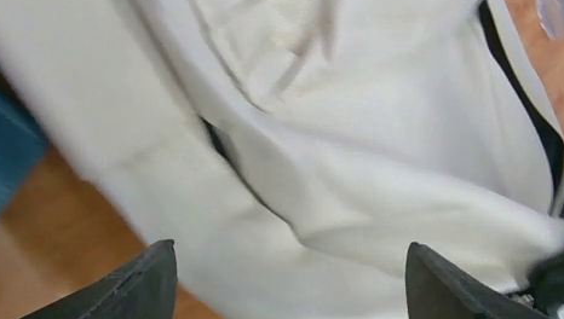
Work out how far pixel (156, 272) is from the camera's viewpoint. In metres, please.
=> Somewhere near 0.123 metres.
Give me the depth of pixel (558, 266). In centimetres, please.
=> Approximately 25.7 centimetres.
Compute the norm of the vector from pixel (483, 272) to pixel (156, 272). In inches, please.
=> Estimated: 7.6 inches.
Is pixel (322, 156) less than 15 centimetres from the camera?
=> nope
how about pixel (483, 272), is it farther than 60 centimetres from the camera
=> nope
